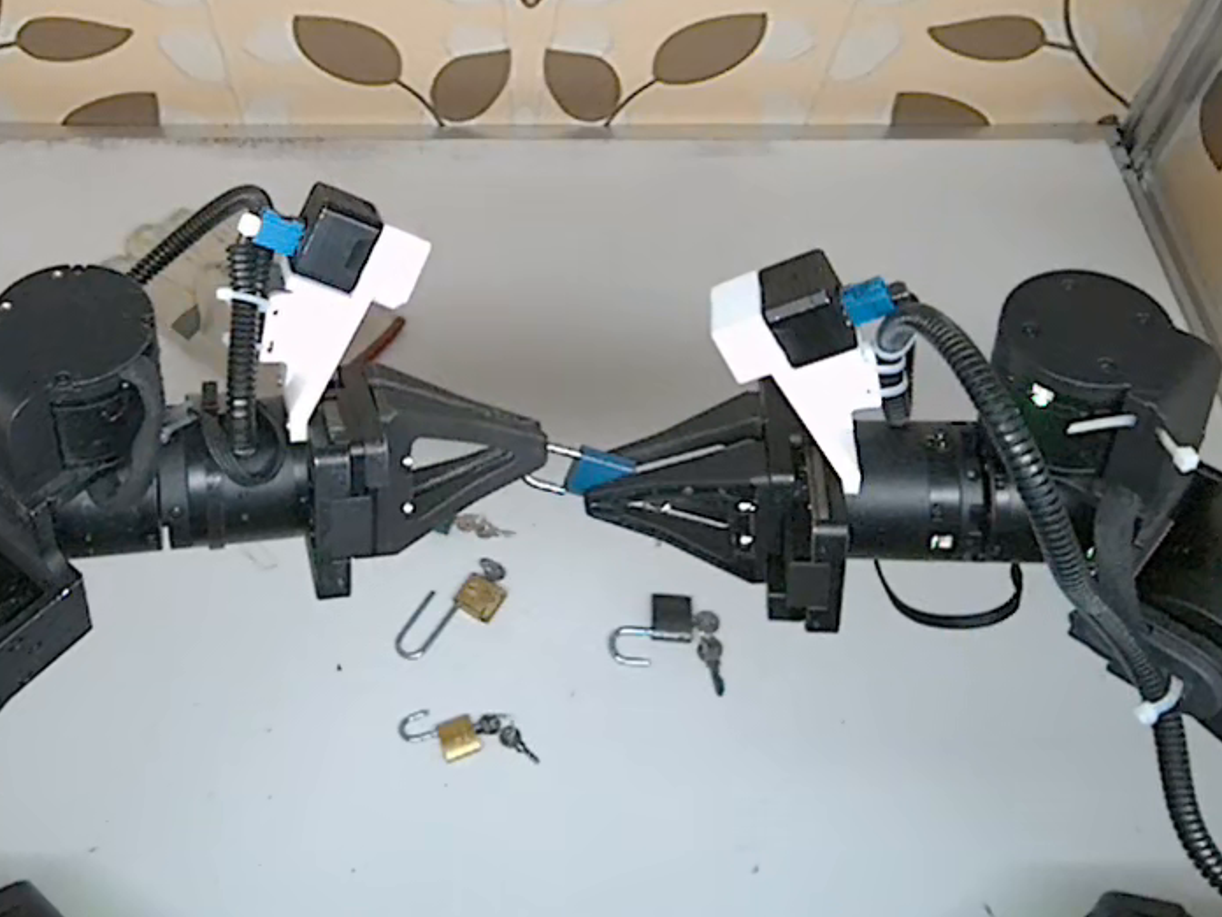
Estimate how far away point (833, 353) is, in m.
0.475
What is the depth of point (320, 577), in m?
0.484
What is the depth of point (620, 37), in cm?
118.1
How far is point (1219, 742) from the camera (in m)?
0.474
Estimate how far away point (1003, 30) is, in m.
1.177
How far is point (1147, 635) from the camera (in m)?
0.456
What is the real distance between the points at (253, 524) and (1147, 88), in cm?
105.8
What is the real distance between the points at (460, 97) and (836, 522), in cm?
81.8
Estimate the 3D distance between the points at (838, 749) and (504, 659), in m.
0.231
